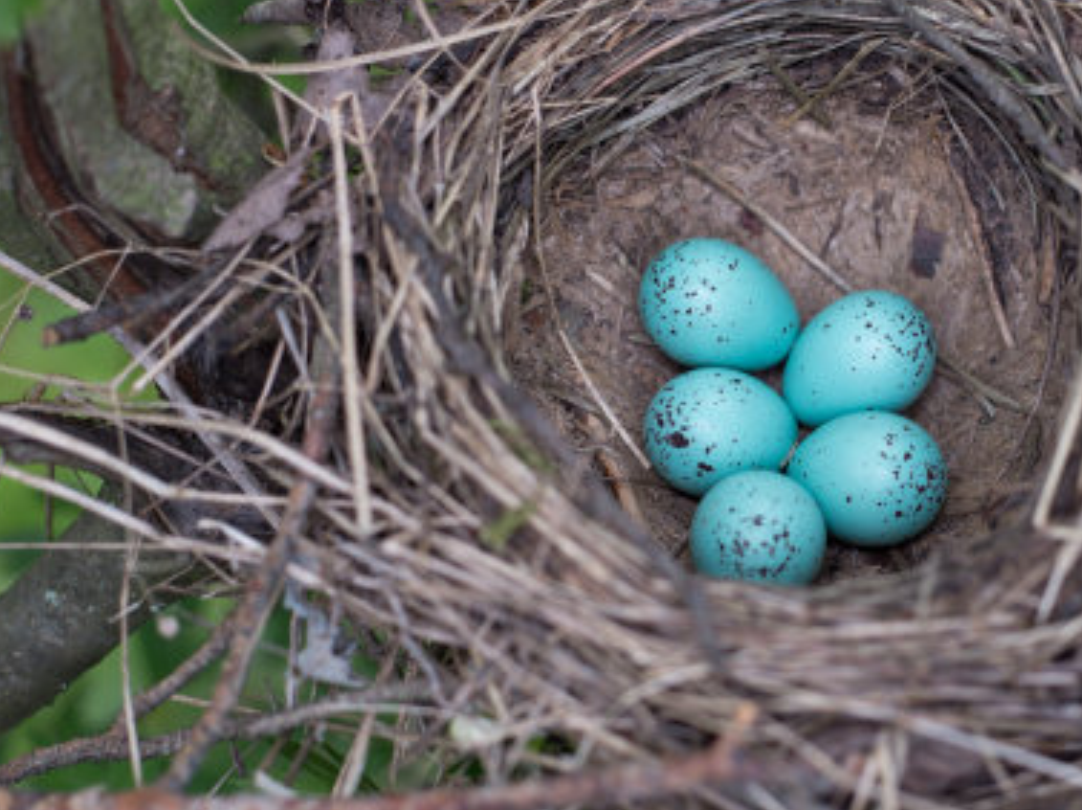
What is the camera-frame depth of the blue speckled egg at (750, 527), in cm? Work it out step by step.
Opposite edges: (689, 530), (827, 529)
Real span parallel to the image plane ≈ 2.3 cm
Apparent span = √((827 − 689)² + (530 − 529)²) = 138 px
Focal length ≈ 3040 px
Depth = focal length × real span ÷ apparent span = 3040 × 2.3 ÷ 138 = 50.7 cm
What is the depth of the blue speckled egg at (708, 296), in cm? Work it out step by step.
Opposite edges: (638, 304), (796, 305)
Real span parallel to the image plane ≈ 2.7 cm
Apparent span = √((796 − 638)² + (305 − 304)²) = 158 px
Depth = focal length × real span ÷ apparent span = 3040 × 2.7 ÷ 158 = 51.9 cm
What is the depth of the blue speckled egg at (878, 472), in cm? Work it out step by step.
Opposite edges: (788, 474), (947, 474)
Real span parallel to the image plane ≈ 2.7 cm
Apparent span = 947 − 788 = 159 px
Depth = focal length × real span ÷ apparent span = 3040 × 2.7 ÷ 159 = 51.6 cm
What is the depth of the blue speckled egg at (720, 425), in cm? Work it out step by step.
Opposite edges: (642, 433), (797, 433)
Real span parallel to the image plane ≈ 2.6 cm
Apparent span = 797 − 642 = 155 px
Depth = focal length × real span ÷ apparent span = 3040 × 2.6 ÷ 155 = 51.0 cm
